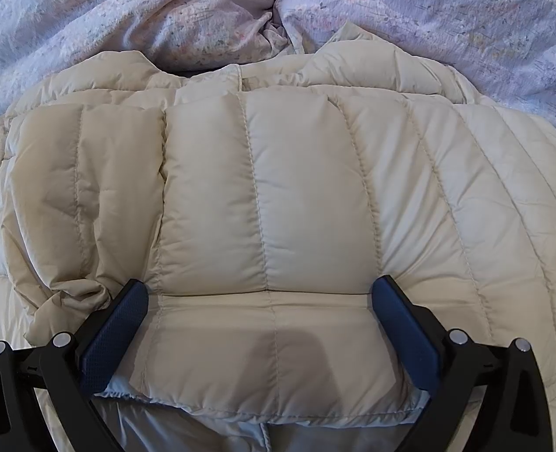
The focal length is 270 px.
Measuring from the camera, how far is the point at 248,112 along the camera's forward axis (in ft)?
0.402

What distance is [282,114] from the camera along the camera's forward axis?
0.400 feet

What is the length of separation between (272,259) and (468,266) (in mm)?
97

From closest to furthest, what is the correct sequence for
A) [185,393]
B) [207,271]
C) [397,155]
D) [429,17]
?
1. [185,393]
2. [207,271]
3. [397,155]
4. [429,17]

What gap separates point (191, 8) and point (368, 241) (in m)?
0.210

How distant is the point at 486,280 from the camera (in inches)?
4.08

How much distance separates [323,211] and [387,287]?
4.0cm

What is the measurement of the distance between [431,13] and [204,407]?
0.953ft

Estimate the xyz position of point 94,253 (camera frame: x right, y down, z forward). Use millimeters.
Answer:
(-74, 13, 91)

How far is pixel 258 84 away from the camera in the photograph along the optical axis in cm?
15.2

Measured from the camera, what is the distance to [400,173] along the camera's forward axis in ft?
0.397

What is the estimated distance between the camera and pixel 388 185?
119 millimetres

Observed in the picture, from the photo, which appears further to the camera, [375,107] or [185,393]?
[375,107]

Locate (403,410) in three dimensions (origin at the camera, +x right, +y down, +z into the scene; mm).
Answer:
(48, 71, 77)

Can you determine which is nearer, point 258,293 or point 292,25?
point 258,293

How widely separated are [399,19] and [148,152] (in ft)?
0.712

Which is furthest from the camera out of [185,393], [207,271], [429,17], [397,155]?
[429,17]

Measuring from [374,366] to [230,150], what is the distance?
0.107 meters

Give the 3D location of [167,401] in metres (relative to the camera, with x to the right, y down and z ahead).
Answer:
(-0.037, 0.062, 0.073)

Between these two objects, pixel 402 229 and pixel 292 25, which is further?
pixel 292 25

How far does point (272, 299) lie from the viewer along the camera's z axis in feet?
0.344

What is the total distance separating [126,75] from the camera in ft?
0.470

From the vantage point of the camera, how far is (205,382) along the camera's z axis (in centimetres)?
7.9
